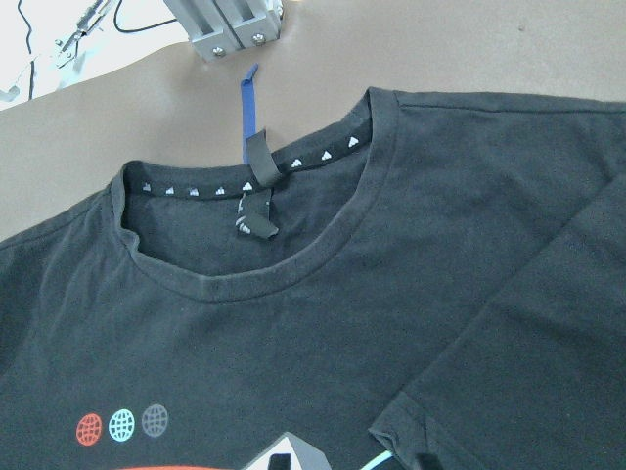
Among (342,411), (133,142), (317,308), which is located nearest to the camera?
(342,411)

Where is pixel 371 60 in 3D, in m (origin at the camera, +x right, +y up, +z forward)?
(0.039, 0.118, 0.308)

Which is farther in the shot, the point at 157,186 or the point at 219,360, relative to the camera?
the point at 157,186

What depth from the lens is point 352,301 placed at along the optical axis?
0.250 metres

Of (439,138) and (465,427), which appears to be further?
(439,138)

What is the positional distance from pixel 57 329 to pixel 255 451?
16.7 centimetres

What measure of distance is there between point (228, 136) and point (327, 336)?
161mm

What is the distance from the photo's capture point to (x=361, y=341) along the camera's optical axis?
24.1 centimetres

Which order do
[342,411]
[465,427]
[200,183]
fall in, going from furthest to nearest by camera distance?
[200,183] → [342,411] → [465,427]

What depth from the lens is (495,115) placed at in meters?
0.262

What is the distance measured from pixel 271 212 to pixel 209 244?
0.045m

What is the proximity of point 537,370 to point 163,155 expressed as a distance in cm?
27.7

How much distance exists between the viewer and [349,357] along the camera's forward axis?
240mm

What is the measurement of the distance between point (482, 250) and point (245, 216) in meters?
0.142

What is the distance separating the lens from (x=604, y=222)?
0.219 metres

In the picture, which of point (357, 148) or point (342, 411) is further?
point (357, 148)

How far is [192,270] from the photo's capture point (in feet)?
0.943

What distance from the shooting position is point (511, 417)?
20.4 centimetres

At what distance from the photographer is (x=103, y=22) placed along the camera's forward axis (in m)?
0.582

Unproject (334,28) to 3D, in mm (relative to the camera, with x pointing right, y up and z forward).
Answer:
(14, 148, 327)

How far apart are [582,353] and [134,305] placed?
0.253 m

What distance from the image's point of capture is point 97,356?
0.289 meters

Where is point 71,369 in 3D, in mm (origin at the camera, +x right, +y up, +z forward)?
(-157, -88, 292)
